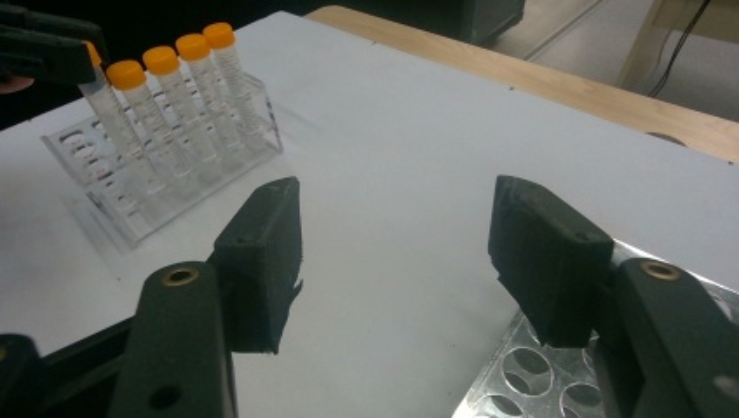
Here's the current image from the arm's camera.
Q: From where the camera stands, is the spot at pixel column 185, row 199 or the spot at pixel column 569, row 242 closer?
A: the spot at pixel column 569, row 242
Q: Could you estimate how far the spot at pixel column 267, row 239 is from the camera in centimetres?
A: around 7.4cm
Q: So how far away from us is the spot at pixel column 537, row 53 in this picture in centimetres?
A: around 189.0cm
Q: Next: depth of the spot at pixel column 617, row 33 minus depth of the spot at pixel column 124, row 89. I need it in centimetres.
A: around 173.3cm
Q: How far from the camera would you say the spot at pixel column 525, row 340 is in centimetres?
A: around 15.8cm
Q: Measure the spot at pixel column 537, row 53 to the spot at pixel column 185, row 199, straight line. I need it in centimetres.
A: around 201.9cm
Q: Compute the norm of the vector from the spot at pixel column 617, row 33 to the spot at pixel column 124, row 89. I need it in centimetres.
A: around 242.4cm
